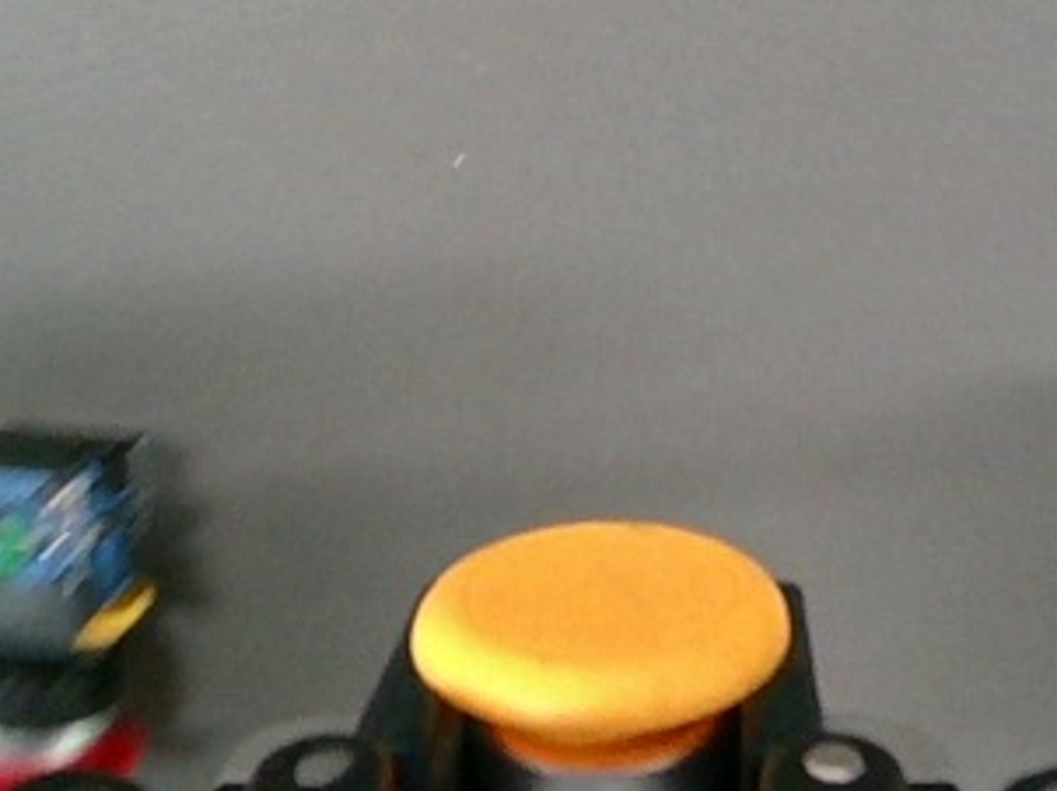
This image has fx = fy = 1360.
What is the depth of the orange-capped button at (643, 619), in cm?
14.1
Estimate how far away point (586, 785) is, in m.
0.124
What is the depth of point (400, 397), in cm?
30.0
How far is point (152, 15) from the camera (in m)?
0.288
